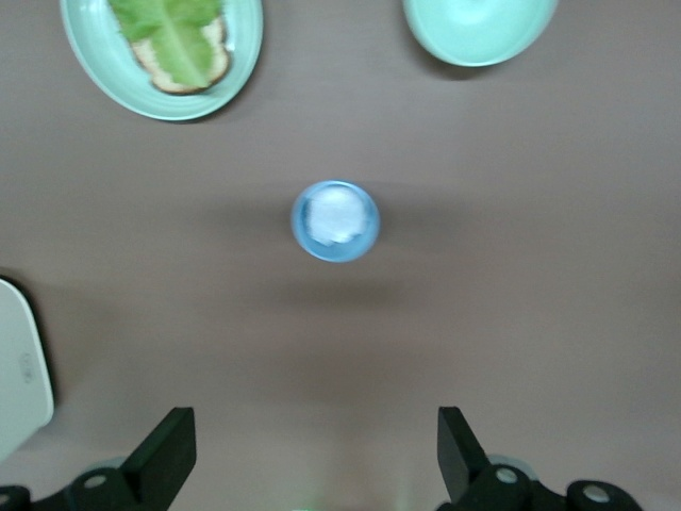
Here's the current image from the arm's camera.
### In the image, to point at the green plate located at x=466, y=32, up or down for the end effector? Tell me briefly.
Looks like up.

### The green plate located at x=466, y=32 — how far ahead of the fingertips along the approach axis? Answer in a sentence.
I'd say 0.29 m.

### Give the horizontal offset in the image from the fingertips to the green plate located at x=466, y=32. Tell me briefly.
Approximately 0.14 m right.

